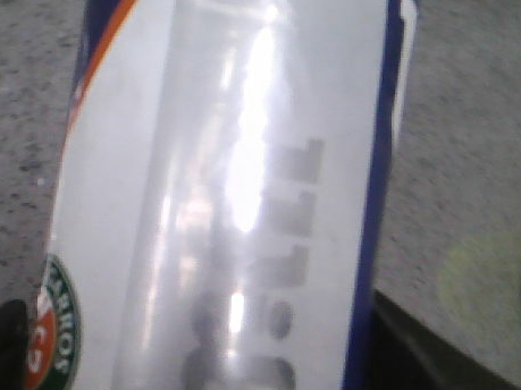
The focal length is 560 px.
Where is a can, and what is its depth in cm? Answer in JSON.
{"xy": [199, 337], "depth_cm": 8.0}
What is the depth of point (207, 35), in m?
0.080
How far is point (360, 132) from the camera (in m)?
0.090
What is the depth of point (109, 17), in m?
0.084
